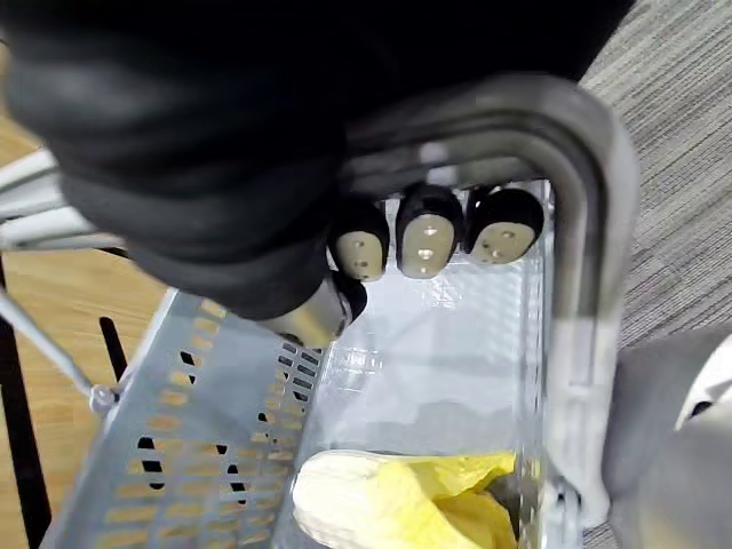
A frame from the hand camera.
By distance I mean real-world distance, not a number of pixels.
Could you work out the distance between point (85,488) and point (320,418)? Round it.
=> 7 inches
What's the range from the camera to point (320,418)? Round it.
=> 13 inches
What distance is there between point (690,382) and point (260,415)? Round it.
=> 10 inches
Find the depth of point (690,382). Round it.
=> 4 inches
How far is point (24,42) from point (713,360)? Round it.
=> 6 inches
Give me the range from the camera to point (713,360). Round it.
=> 4 inches
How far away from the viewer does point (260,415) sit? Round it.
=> 11 inches
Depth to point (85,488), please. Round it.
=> 7 inches
